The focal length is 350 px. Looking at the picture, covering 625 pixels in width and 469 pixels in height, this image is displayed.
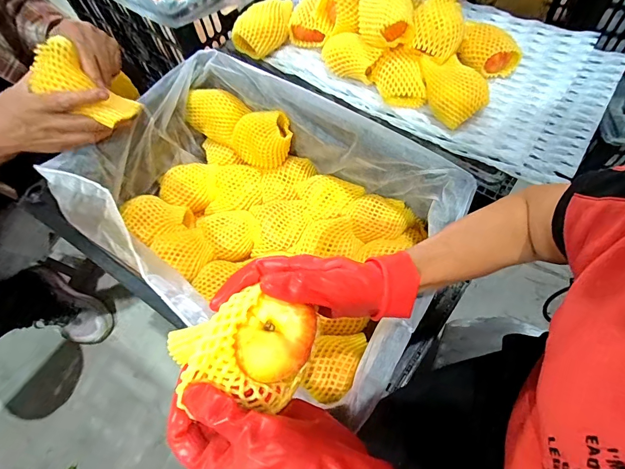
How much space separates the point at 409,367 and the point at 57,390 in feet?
2.726

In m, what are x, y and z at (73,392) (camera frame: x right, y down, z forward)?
(-0.558, 0.374, 0.896)

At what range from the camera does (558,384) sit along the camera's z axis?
25.9 centimetres

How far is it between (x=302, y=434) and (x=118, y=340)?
0.846 meters

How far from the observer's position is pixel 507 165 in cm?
49.4

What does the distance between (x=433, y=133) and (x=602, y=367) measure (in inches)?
16.25

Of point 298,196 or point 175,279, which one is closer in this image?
point 175,279

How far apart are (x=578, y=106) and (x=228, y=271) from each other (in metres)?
0.622

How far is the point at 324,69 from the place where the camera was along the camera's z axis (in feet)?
2.085

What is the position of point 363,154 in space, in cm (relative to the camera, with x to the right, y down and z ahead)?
(7.4, -11.4, 49.9)

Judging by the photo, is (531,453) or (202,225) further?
(202,225)

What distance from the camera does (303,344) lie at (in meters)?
0.277

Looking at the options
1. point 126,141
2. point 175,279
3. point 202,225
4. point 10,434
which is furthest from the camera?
point 10,434

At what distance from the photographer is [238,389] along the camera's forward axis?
0.861 ft

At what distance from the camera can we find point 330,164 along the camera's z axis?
58.4 centimetres

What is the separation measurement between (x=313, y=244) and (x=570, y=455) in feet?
1.251

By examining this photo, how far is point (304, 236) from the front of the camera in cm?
56.4

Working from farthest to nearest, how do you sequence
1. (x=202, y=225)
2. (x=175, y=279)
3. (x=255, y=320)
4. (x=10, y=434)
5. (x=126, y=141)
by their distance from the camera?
1. (x=10, y=434)
2. (x=202, y=225)
3. (x=126, y=141)
4. (x=175, y=279)
5. (x=255, y=320)

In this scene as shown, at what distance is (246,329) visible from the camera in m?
0.281

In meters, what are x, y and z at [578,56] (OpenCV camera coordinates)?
(0.465, -0.311, 0.569)

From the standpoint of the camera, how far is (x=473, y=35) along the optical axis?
0.574 m

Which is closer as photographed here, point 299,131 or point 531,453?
point 531,453

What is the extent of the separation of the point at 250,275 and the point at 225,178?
36.9 cm
